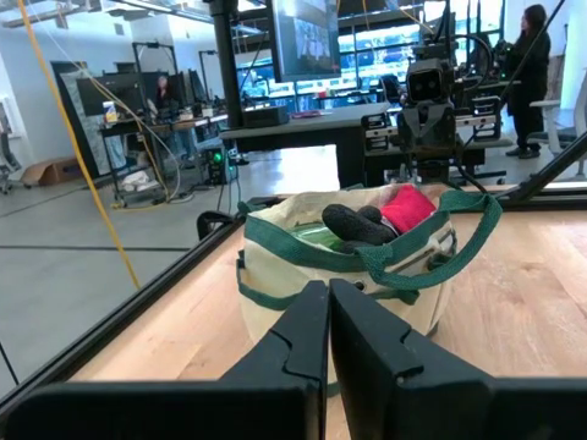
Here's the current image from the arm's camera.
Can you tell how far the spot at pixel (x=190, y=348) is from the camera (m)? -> Depth: 0.417 metres.
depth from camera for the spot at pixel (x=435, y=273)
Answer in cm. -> 28.6 centimetres, roughly.
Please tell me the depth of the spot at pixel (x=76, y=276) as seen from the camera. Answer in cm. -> I'd estimate 286.9 centimetres.
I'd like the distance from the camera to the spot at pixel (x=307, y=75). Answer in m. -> The camera is 1.169 metres from the spot at pixel (x=307, y=75).
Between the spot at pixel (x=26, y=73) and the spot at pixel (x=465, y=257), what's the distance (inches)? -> My estimate is 275.6 inches.
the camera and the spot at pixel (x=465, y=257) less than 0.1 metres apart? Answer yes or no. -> no
